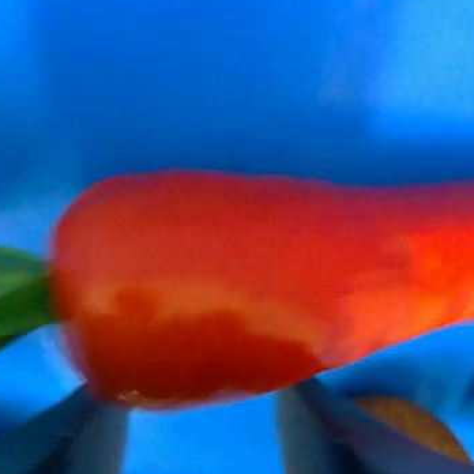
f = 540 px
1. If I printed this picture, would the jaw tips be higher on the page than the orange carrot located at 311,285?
no
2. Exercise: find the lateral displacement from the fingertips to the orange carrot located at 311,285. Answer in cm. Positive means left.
-2.2
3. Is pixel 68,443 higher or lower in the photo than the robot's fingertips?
lower
